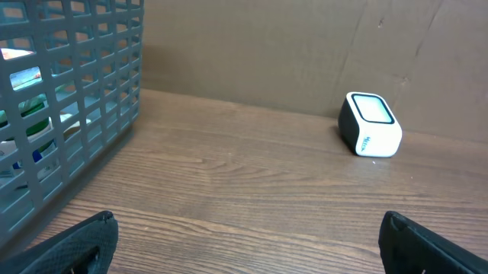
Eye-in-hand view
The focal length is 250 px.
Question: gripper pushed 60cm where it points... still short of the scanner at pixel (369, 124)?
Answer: No

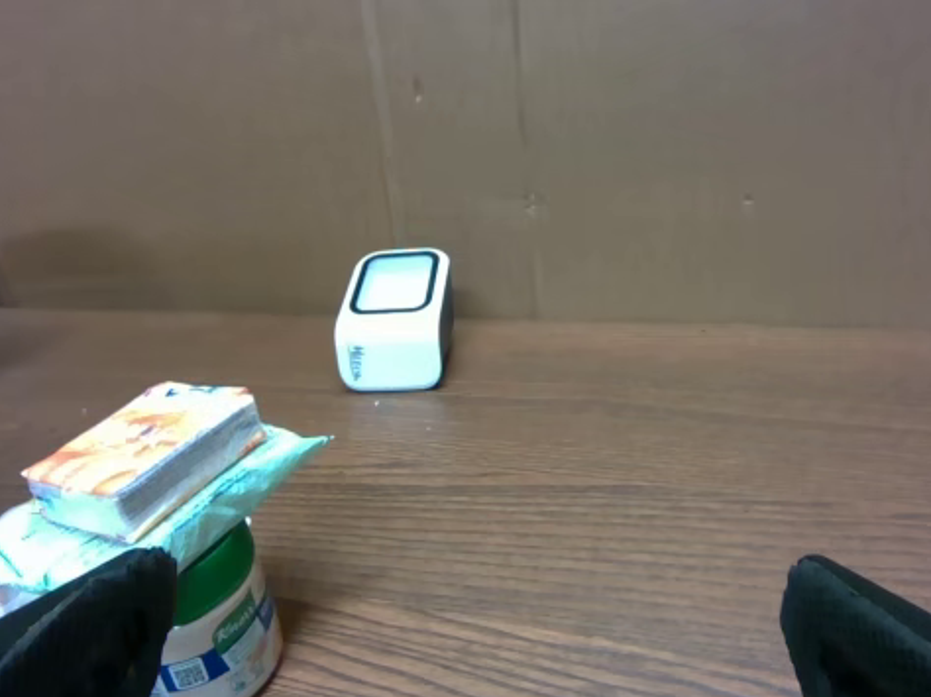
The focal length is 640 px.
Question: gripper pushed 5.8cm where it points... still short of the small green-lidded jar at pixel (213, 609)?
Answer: Yes

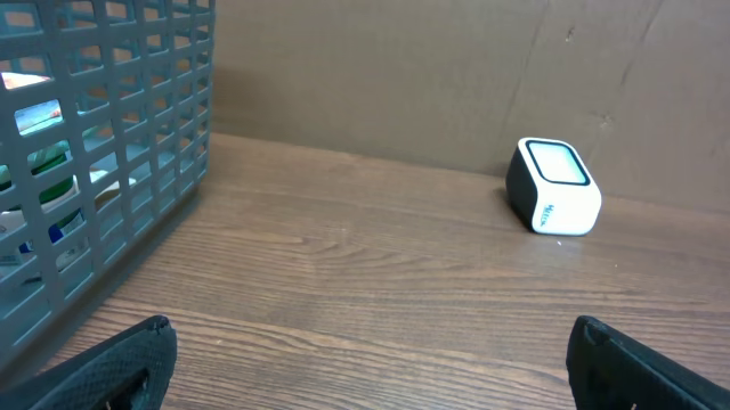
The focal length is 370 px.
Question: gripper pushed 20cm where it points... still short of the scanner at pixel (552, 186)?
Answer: Yes

